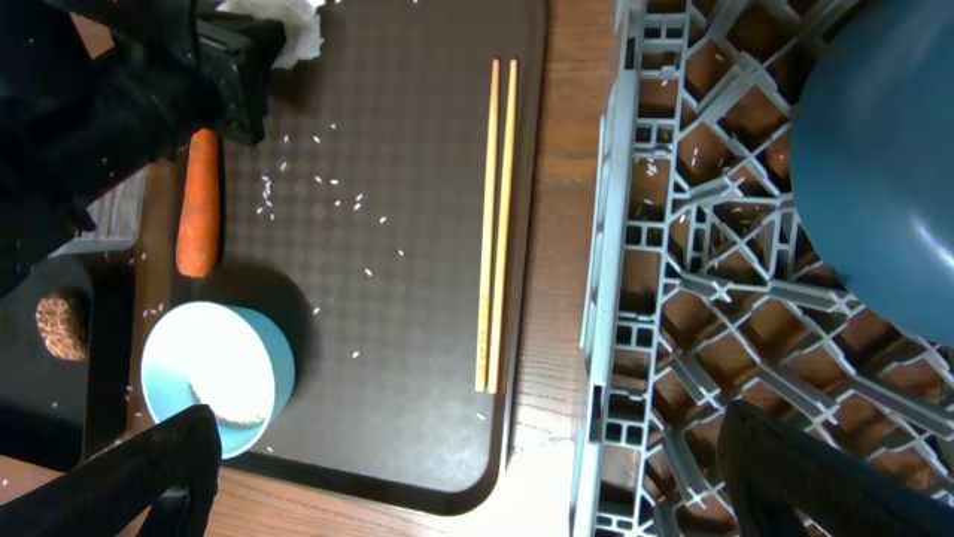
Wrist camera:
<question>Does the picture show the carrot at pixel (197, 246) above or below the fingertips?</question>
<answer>The carrot at pixel (197, 246) appears above the fingertips in the picture.</answer>
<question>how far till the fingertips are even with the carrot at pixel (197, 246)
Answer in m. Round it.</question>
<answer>The carrot at pixel (197, 246): 0.28 metres.</answer>
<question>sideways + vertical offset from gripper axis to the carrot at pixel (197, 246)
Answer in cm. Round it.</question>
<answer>The gripper should go 22 centimetres to the left and 7 centimetres down.</answer>
